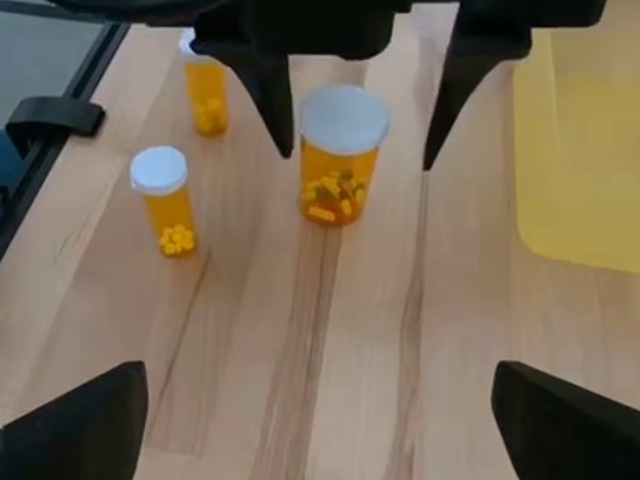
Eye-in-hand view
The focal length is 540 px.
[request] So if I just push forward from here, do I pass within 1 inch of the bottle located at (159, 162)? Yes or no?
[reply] no
